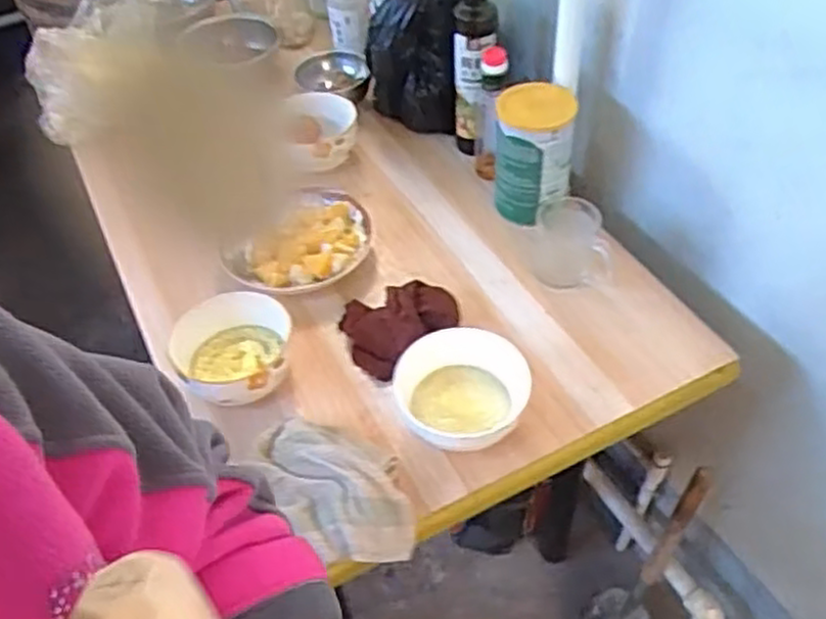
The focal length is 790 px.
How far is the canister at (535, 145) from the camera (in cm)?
104.9
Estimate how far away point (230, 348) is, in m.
0.853
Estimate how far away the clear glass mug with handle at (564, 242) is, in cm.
97.7
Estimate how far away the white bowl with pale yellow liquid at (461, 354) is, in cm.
84.8
